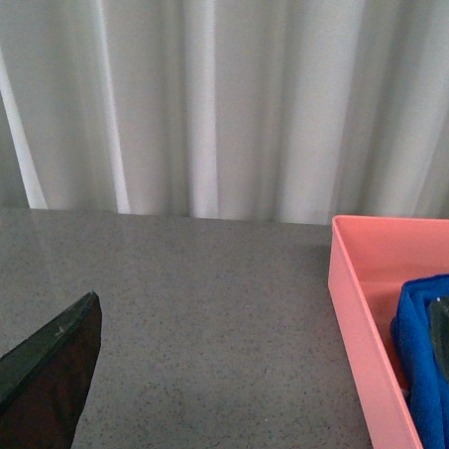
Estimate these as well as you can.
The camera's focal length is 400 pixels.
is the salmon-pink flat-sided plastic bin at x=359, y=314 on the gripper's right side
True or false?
true

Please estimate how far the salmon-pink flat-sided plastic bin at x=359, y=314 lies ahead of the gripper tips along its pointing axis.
20.9 centimetres

